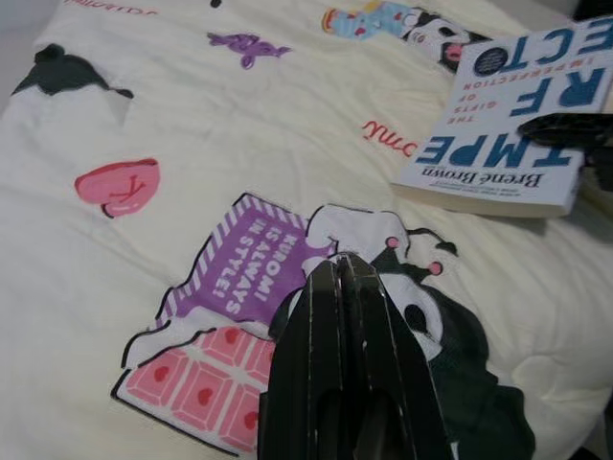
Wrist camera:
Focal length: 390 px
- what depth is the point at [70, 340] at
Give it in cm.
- 23.2 cm.
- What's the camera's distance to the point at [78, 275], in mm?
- 258 mm.
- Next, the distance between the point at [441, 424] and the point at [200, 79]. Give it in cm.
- 44.2 cm.
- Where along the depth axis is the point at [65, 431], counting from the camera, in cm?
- 20.7 cm.
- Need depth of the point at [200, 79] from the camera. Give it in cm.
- 43.1 cm.
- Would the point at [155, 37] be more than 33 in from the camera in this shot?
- No.
